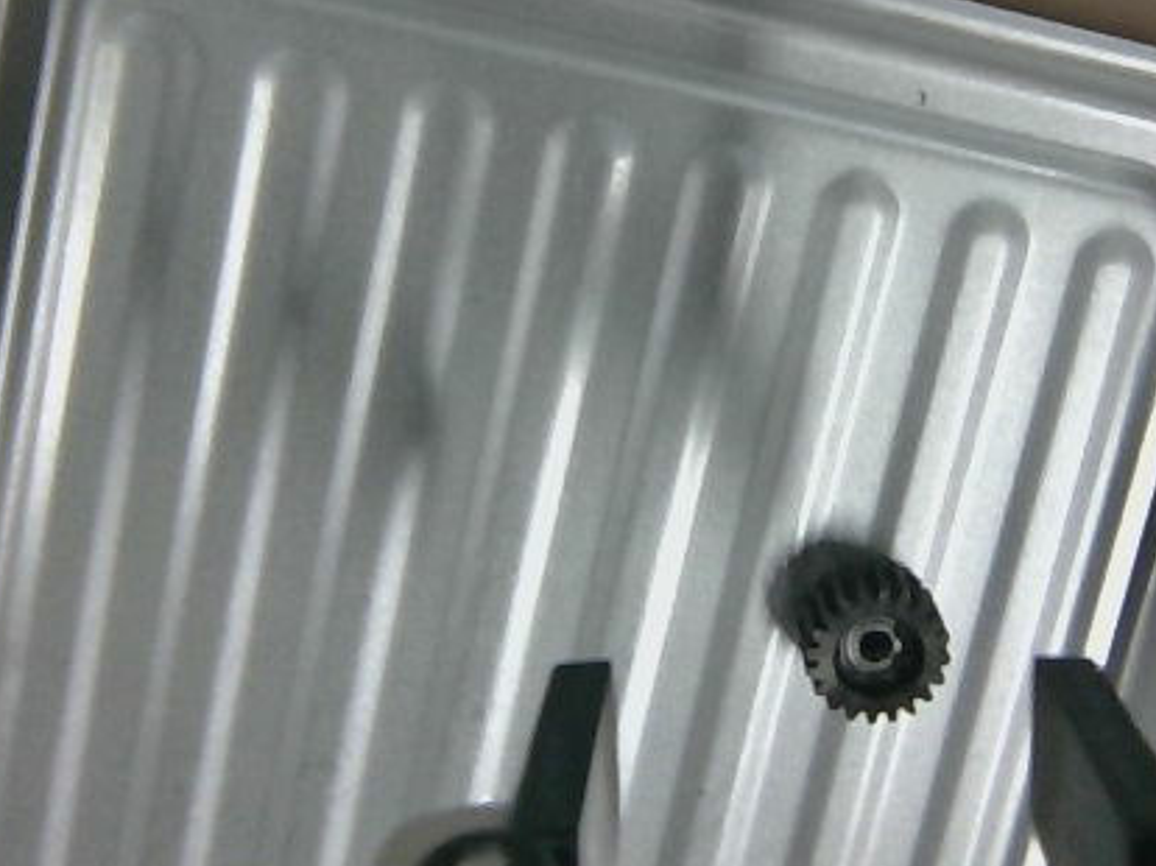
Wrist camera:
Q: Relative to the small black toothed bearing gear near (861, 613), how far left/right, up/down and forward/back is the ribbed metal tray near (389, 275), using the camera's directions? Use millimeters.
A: left: 67, up: 49, back: 3
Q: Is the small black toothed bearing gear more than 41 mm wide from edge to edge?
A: no
